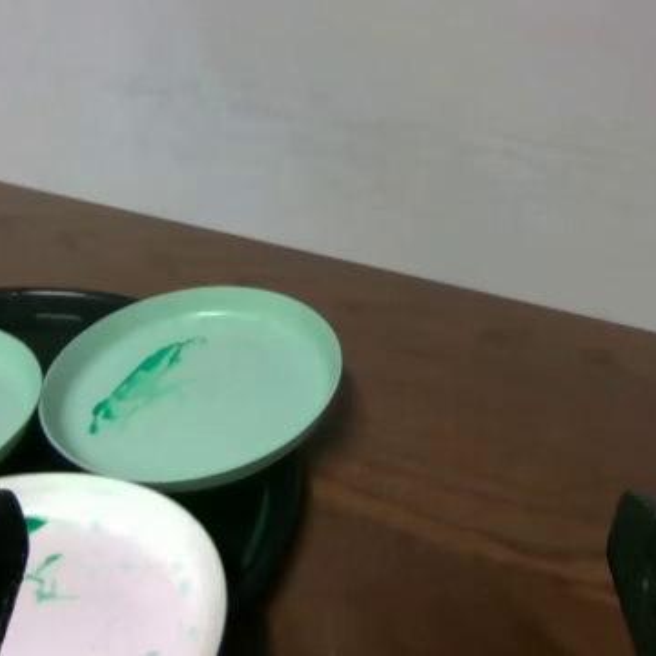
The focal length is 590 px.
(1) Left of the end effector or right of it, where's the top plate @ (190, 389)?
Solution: The top plate @ (190, 389)? left.
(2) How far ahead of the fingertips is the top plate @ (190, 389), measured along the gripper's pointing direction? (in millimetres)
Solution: 252 millimetres along the approach axis.
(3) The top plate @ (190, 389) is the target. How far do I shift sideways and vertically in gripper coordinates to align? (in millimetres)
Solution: The gripper should go 76 millimetres to the left and 121 millimetres down.
